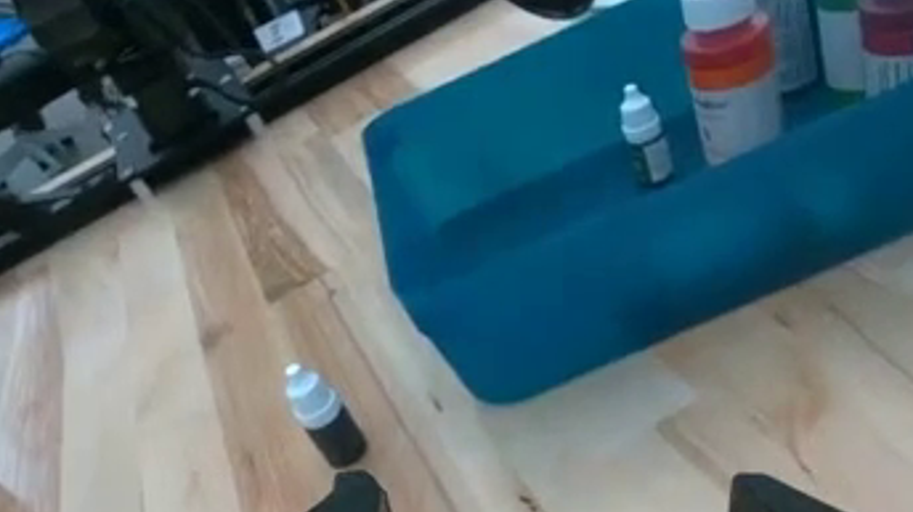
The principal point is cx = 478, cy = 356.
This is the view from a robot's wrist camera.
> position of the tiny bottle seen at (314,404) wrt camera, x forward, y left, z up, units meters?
[0.341, 0.065, -0.018]
